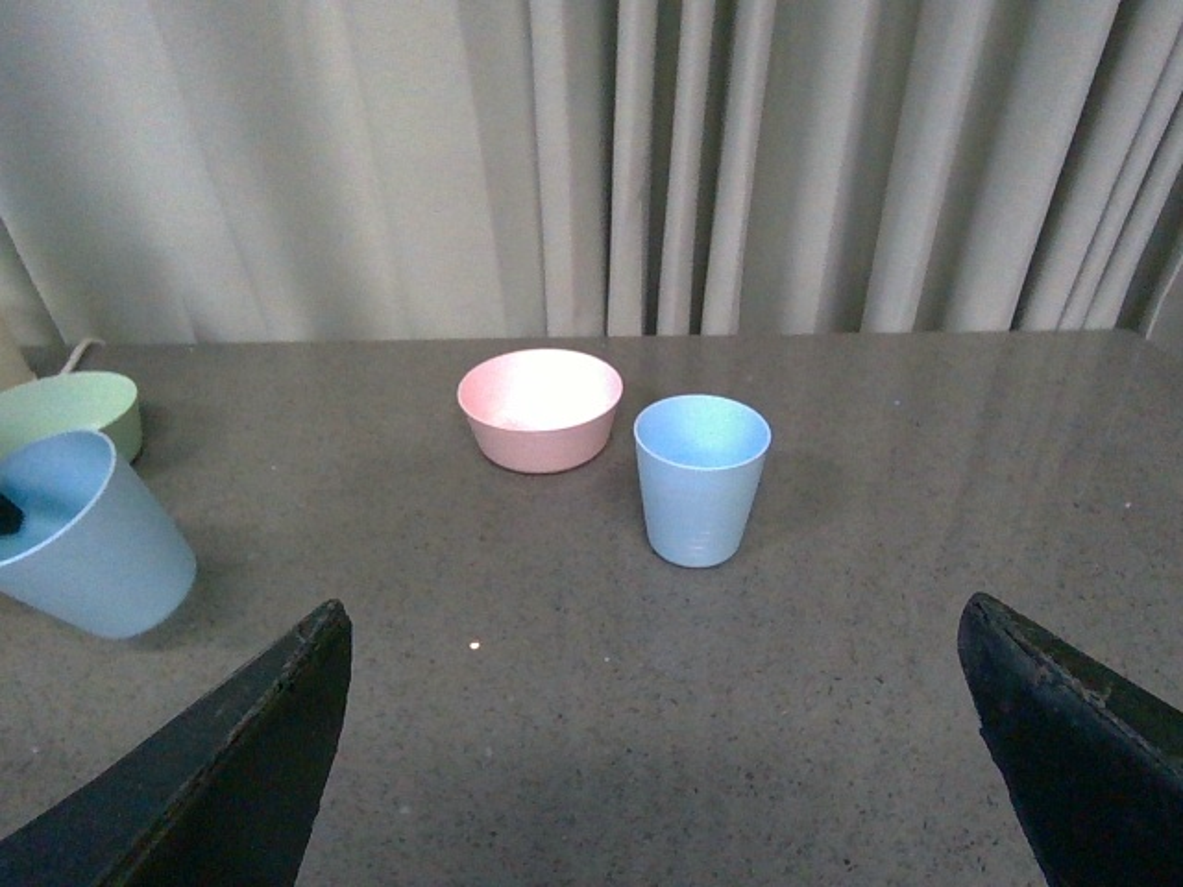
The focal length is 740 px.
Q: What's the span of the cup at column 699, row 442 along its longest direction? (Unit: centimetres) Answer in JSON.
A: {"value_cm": 10.4}
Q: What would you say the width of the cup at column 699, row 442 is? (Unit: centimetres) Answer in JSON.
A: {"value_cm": 6.5}
